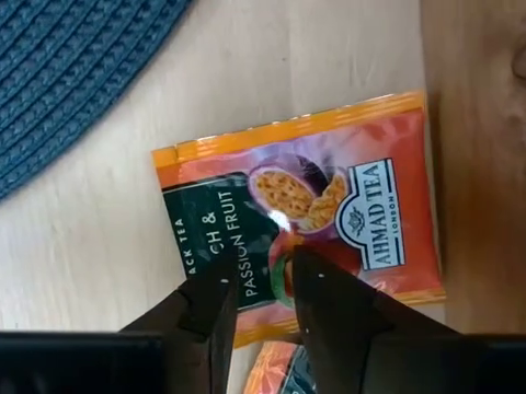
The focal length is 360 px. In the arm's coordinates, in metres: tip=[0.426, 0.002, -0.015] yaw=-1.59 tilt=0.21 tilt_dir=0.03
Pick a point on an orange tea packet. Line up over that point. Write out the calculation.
Orange tea packet: pixel (311, 180)
Going straight down, the gripper lands at: (268, 262)
Gap right in the image ≈ 0.010 m
Gap up in the image ≈ 0.026 m
Image right, in the arm's axes = (cos(yaw), sin(yaw)) = (cos(-1.59), sin(-1.59)) = (-0.019, -1.000)
Image up, in the arm's axes = (-sin(yaw), cos(yaw)) = (1.000, -0.019)
Move = gap right * image right + gap up * image up = 0.010 * (-0.019, -1.000) + 0.026 * (1.000, -0.019) = (0.026, -0.010) m
New position = tip + move = (0.426, 0.002) + (0.026, -0.010) = (0.452, -0.008) m
Length of the move = sqrt(0.026^2 + (-0.010)^2) = 0.028 m
Lined up to begin with (within 0.02 m)? 0.028 >= 0.02, so no
